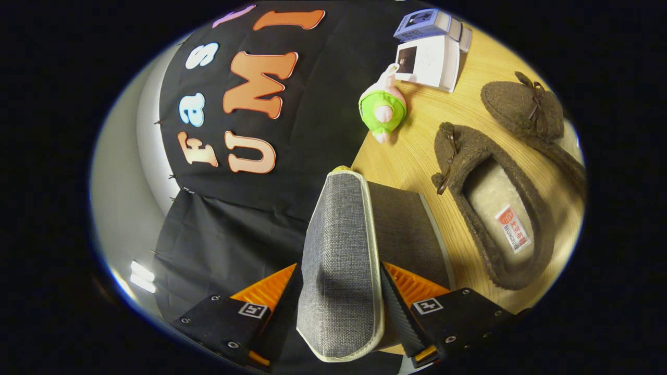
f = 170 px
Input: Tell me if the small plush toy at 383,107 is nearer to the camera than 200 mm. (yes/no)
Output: no
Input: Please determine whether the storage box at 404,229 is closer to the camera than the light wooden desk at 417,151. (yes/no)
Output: yes
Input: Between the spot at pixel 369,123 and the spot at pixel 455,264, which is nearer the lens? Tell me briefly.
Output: Closer: the spot at pixel 455,264
